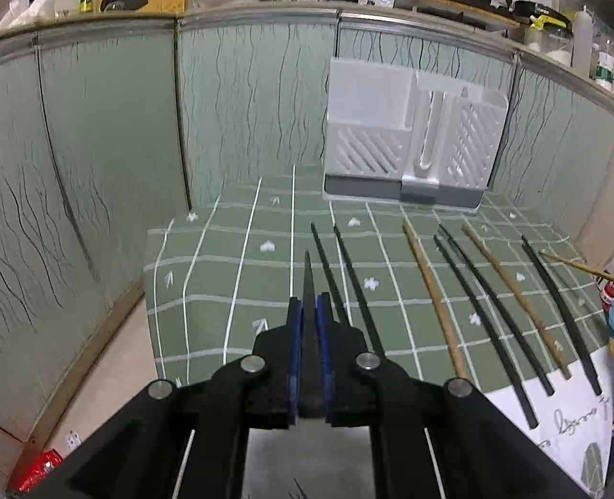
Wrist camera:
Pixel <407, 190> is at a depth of 36.9 centimetres.
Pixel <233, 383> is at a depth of 7.3 centimetres.
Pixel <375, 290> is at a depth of 26.5 centimetres.
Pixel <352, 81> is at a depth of 31.0 centimetres.
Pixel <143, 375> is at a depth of 61.2 centimetres.
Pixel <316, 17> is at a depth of 53.5 centimetres.
